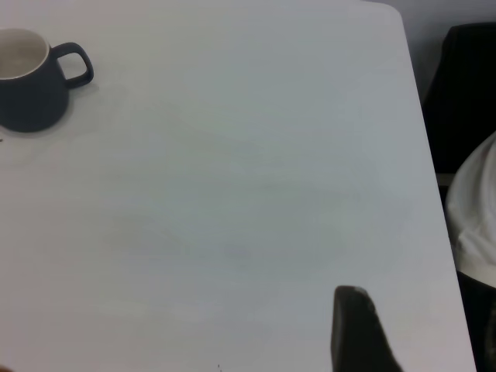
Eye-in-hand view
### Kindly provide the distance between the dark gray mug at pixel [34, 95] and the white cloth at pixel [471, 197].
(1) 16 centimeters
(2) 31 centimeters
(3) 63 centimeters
(3) 63 centimeters

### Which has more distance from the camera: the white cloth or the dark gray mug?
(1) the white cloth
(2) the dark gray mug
(1) the white cloth

